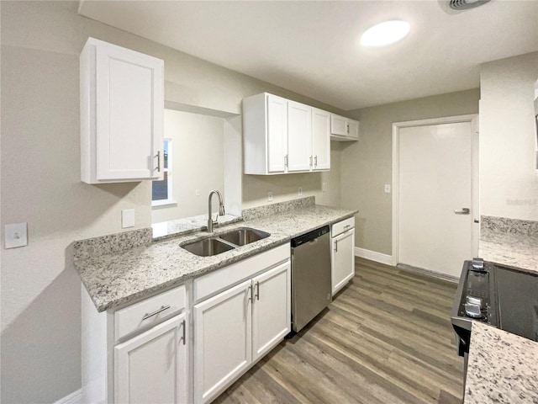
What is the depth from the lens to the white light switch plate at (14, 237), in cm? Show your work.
Edges: (15, 223), (15, 248)
Physical size across the view ≈ 13.6 cm
Size in the image = 248 − 223 = 25 px
Focal length ≈ 250 px
Distance from the camera = focal length × physical size / size in the image = 250 × 13.6 / 25 = 136.0 cm
